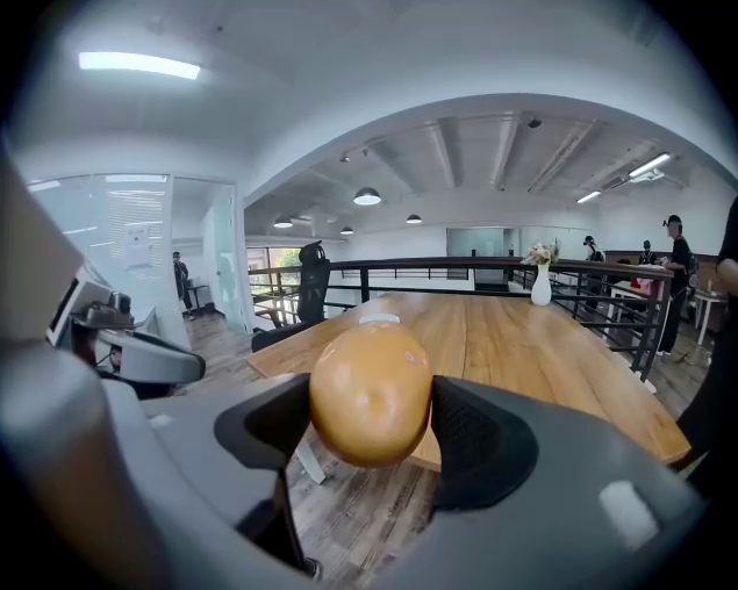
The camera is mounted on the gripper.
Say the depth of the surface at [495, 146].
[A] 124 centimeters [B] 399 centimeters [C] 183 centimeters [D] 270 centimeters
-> [D]
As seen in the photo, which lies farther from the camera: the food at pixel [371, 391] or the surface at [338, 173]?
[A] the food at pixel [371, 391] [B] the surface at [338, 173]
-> [B]
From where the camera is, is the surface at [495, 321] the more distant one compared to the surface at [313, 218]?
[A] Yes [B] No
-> [B]
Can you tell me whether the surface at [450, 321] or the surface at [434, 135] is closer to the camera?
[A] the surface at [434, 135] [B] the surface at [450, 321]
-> [B]
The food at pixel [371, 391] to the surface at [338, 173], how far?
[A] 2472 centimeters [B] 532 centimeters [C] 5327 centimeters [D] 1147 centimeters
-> [B]
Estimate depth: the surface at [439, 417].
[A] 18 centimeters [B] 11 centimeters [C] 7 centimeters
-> [C]
